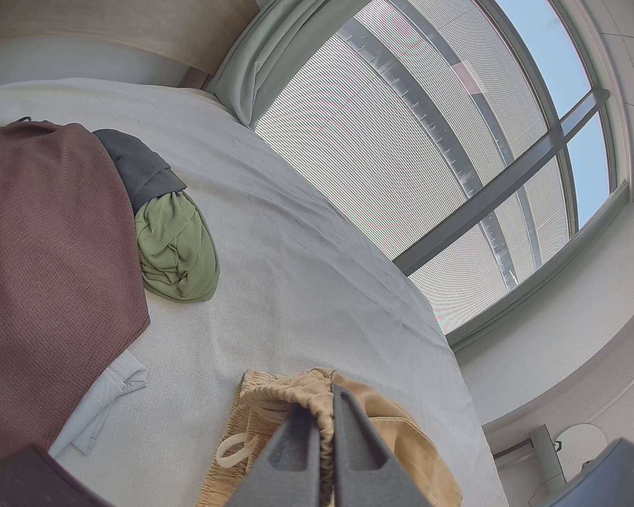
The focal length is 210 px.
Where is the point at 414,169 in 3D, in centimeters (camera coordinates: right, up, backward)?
(58.0, 51.8, -118.6)

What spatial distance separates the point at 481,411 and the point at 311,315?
79.54 inches

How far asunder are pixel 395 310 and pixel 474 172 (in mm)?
1180

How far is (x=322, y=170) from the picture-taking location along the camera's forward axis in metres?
1.171

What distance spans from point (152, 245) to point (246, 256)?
0.503ft

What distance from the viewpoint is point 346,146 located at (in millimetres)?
1107

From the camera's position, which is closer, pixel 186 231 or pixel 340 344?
pixel 186 231

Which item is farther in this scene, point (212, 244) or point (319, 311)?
point (319, 311)

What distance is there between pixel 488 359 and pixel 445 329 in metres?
0.493

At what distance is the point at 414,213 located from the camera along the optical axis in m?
1.344

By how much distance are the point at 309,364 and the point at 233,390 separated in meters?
0.118

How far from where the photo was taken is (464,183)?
1.228 m

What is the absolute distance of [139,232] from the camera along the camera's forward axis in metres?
0.181

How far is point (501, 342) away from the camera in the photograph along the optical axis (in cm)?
141.2

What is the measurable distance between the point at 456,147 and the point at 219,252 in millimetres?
1437

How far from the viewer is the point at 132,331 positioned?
0.136 m

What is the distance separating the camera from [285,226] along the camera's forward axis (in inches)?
19.47

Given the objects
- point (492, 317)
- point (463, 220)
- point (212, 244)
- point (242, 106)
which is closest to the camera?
point (212, 244)

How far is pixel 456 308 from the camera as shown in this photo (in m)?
1.622

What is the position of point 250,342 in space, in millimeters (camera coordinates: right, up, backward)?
(-78, -102, -229)

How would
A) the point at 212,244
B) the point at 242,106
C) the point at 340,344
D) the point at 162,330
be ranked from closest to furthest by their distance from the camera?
the point at 162,330
the point at 212,244
the point at 340,344
the point at 242,106

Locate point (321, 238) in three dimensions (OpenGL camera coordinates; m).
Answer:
(0.012, 0.044, -0.626)

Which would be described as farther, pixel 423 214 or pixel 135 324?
pixel 423 214
